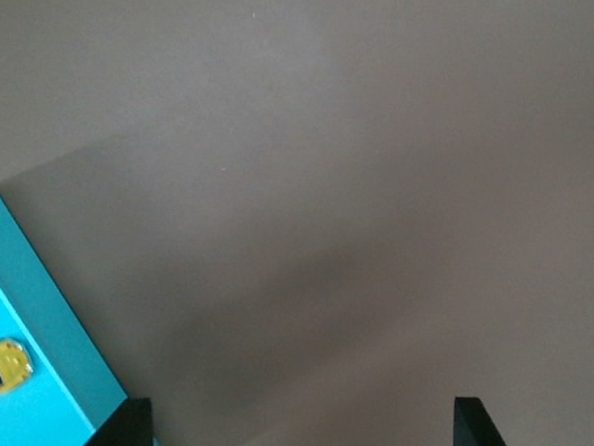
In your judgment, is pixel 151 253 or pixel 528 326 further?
pixel 528 326

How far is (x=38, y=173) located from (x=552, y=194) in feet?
1.626

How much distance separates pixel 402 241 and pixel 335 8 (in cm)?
23.0

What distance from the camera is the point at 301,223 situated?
49.1 cm

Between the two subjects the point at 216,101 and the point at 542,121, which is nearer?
the point at 216,101

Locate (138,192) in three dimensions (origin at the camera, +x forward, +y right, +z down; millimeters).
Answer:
(469, -142, -27)

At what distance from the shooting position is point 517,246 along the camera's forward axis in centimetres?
52.1

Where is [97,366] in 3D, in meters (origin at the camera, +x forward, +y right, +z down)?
(0.458, -0.172, 0.125)

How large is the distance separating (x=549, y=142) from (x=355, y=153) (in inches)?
8.13

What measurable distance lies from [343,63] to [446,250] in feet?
0.696

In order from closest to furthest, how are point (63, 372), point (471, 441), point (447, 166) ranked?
point (471, 441) → point (63, 372) → point (447, 166)

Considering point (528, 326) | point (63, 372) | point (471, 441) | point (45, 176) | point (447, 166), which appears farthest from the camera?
point (528, 326)

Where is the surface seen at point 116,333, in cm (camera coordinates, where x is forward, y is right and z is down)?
(49.1, -16.8, 10.3)

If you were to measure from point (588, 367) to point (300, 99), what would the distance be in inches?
17.40

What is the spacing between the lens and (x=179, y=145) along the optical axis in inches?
18.32

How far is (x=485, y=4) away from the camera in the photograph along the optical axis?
1.548 feet

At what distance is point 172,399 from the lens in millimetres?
509

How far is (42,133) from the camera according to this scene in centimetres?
45.1

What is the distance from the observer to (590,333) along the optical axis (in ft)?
1.809

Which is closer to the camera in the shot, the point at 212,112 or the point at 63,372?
the point at 63,372

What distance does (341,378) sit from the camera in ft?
1.723

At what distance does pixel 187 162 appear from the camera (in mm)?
469

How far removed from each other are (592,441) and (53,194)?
0.641 m
